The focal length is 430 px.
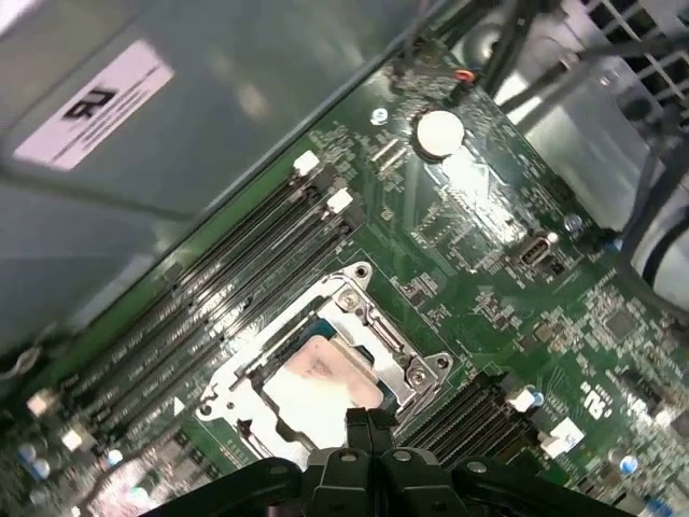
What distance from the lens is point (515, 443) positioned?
0.192m

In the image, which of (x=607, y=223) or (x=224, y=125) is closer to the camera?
(x=224, y=125)

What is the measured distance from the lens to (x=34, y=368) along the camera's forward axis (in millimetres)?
184

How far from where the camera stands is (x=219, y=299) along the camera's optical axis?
19.0cm

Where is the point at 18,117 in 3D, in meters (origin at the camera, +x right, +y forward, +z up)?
(-0.052, 0.068, 0.023)

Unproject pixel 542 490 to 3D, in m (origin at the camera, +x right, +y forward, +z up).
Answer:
(0.046, 0.097, -0.052)

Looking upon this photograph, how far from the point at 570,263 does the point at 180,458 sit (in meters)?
0.199

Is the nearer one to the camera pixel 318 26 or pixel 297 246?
pixel 318 26

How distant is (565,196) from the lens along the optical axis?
19.3 centimetres

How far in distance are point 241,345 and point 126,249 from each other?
65 mm

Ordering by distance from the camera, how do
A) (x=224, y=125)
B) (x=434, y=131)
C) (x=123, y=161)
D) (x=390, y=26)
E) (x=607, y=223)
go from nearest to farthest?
(x=123, y=161)
(x=224, y=125)
(x=390, y=26)
(x=434, y=131)
(x=607, y=223)

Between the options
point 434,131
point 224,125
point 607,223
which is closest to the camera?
point 224,125

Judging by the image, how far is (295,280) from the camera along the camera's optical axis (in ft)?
0.625

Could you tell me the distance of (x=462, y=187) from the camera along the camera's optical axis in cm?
19.3

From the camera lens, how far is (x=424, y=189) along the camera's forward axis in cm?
19.3

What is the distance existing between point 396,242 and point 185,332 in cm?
10.2

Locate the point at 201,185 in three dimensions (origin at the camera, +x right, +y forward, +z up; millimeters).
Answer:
(-51, 155, 28)

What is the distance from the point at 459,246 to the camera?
7.64 inches

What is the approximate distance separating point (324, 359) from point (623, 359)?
141mm

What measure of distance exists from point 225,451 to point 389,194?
0.138m

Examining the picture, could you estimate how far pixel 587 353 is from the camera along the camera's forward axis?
19.8 centimetres

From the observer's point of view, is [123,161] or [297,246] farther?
[297,246]
